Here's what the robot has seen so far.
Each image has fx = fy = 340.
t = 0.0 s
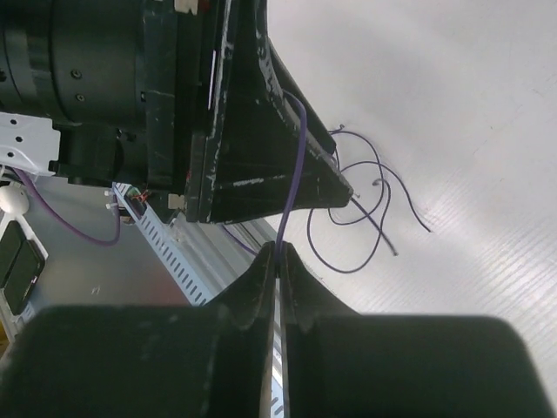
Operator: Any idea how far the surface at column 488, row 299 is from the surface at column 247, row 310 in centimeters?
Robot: That's roughly 30.4 cm.
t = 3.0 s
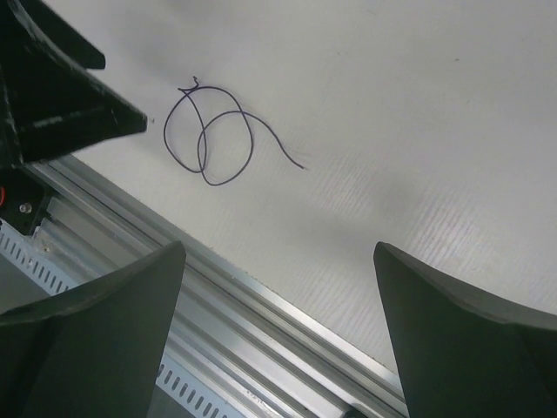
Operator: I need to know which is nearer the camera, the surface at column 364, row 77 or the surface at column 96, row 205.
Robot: The surface at column 364, row 77 is nearer the lens.
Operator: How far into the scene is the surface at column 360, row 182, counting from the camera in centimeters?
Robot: The surface at column 360, row 182 sits about 30.5 cm away.
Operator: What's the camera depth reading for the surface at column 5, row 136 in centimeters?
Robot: The depth is 16.8 cm.
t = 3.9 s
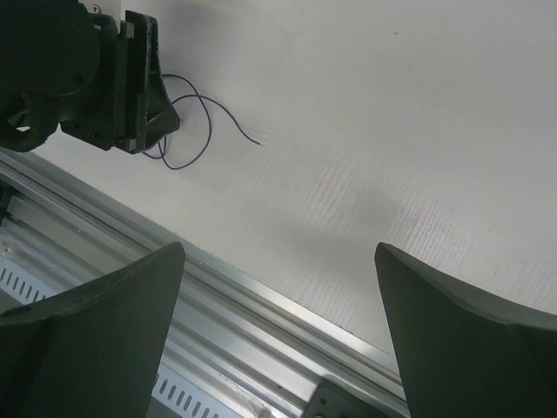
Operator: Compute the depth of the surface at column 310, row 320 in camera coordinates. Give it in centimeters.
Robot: Depth: 32.0 cm.
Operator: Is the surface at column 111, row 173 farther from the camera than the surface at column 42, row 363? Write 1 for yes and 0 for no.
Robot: 1
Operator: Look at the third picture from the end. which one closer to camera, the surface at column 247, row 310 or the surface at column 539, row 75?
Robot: The surface at column 247, row 310 is closer.
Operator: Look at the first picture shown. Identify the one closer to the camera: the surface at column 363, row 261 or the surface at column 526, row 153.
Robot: I'd say the surface at column 526, row 153.
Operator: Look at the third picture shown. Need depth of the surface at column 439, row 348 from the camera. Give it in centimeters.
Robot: Around 9.1 cm.
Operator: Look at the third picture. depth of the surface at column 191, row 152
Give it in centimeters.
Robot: It's about 34.6 cm away.
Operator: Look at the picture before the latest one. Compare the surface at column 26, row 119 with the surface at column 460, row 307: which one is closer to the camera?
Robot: The surface at column 460, row 307 sits closer.
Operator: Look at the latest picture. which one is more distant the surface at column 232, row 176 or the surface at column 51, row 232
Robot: The surface at column 51, row 232 is farther.
